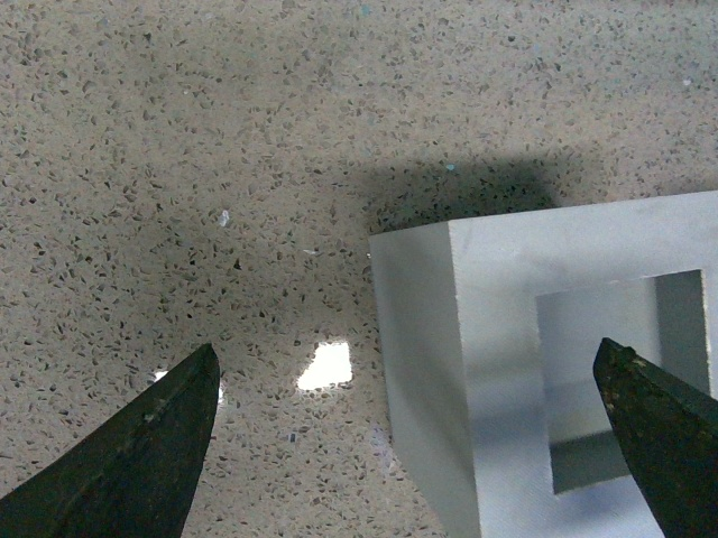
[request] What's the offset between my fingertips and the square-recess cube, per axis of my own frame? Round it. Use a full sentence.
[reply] For the tool tip to get to the square-recess cube, move it 2 cm to the right, 1 cm up and 1 cm forward.
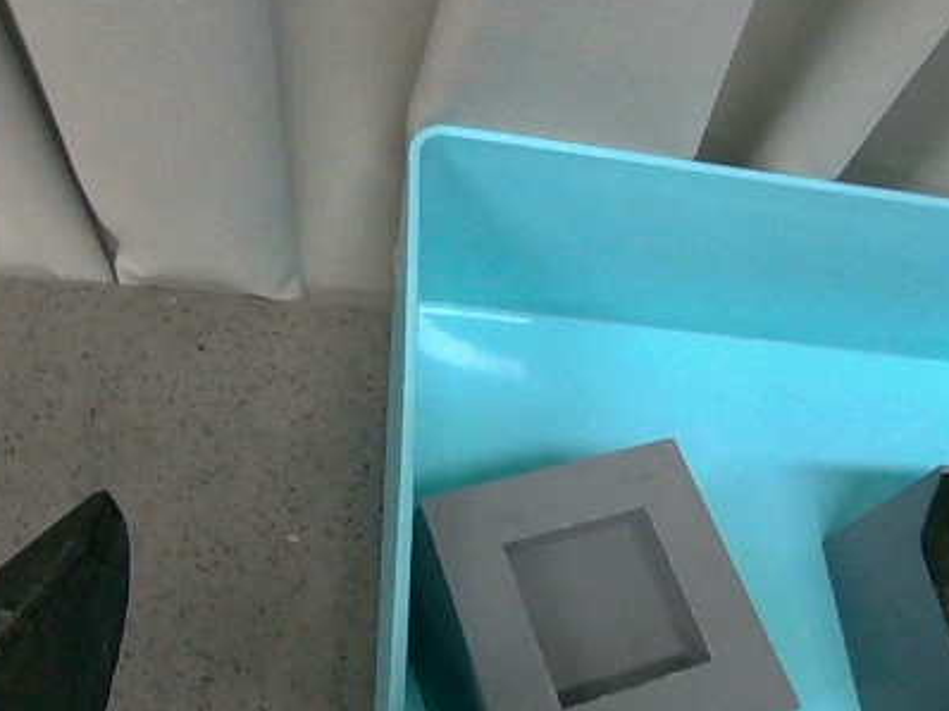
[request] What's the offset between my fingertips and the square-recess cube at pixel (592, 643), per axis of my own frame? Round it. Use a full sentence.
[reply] For the tool tip to get to the square-recess cube at pixel (592, 643), move it 4 cm to the right, 15 cm down and 12 cm forward.
